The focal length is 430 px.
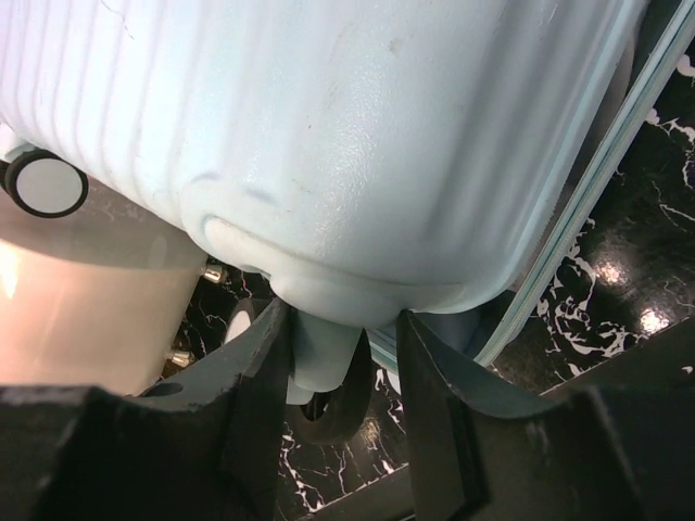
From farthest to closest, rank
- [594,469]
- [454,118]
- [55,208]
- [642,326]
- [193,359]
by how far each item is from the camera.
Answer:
[193,359]
[55,208]
[642,326]
[454,118]
[594,469]

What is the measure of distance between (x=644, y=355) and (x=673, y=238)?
80 mm

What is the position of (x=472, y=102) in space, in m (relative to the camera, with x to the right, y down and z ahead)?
(0.030, -0.041, 0.106)

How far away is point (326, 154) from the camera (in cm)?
11.4

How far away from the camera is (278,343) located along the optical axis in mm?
114

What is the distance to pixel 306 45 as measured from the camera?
0.370ft

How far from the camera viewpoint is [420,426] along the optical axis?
0.105 ft

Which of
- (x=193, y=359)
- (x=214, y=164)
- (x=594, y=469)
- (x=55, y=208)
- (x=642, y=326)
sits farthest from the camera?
(x=193, y=359)

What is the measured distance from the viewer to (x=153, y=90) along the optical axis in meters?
0.15

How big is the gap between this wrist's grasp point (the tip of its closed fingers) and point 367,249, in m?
0.04

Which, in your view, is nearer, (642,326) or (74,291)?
(642,326)

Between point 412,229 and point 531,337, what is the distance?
0.25m

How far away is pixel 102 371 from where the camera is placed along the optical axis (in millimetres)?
414

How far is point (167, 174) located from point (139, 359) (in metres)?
0.37

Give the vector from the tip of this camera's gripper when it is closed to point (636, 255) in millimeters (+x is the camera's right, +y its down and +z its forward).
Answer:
(195, -26, 136)

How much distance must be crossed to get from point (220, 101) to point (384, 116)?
55 mm

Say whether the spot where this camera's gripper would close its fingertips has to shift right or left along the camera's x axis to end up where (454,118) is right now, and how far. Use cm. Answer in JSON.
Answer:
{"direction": "right", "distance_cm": 2.8}

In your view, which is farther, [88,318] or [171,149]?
[88,318]

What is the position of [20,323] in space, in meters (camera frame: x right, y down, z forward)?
(-0.273, 0.048, 0.346)

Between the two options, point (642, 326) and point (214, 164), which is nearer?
point (214, 164)

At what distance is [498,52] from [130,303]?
0.39 m

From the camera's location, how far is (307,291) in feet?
0.40

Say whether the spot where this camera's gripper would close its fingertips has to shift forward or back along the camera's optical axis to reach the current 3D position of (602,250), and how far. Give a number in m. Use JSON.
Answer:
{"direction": "forward", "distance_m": 0.147}

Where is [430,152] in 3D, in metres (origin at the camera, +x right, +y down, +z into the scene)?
(0.020, -0.029, 0.108)

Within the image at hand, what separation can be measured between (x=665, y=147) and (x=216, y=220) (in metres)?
0.29

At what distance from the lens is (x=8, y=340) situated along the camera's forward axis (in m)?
0.35

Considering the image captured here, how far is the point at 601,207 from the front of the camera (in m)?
0.30
